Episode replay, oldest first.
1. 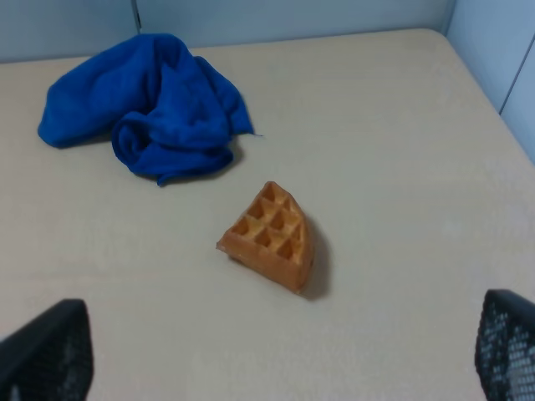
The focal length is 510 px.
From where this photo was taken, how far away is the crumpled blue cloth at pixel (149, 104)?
52.8 centimetres
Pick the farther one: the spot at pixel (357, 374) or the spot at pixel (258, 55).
the spot at pixel (258, 55)
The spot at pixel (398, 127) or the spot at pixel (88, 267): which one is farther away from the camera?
the spot at pixel (398, 127)
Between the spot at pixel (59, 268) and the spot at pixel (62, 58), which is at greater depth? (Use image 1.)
the spot at pixel (62, 58)
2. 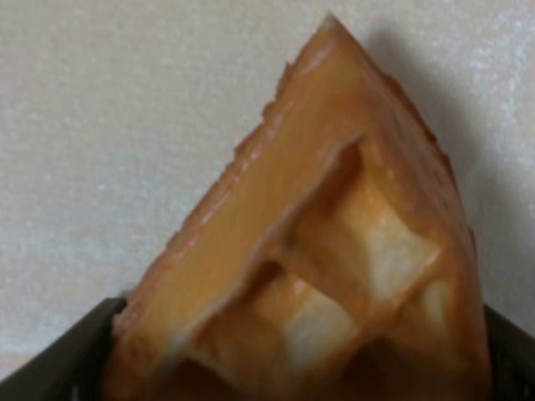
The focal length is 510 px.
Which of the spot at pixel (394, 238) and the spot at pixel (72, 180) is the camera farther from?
the spot at pixel (72, 180)
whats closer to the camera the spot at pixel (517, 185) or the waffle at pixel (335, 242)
the waffle at pixel (335, 242)
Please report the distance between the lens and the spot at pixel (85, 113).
11.0 centimetres
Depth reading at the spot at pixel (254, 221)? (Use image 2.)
7.7 centimetres
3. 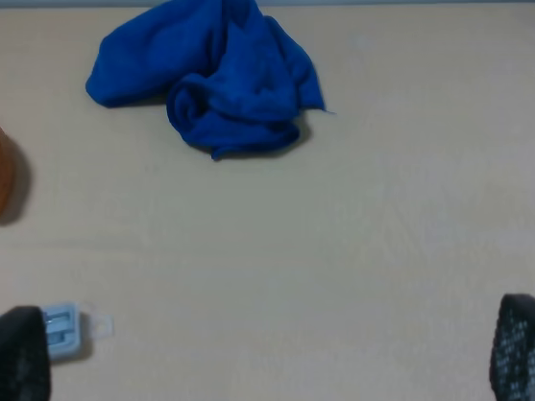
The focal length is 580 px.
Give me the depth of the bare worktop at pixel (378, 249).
45.0 centimetres
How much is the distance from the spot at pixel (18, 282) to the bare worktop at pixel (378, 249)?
26.8 centimetres
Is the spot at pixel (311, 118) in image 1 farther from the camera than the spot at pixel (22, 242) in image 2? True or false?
true
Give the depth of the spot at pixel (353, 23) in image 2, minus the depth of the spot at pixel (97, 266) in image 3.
-33.4 centimetres
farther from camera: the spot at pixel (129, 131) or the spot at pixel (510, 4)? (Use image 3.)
the spot at pixel (510, 4)
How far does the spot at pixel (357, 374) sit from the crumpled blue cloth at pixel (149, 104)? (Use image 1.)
33.1 centimetres
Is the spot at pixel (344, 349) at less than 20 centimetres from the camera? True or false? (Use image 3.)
false
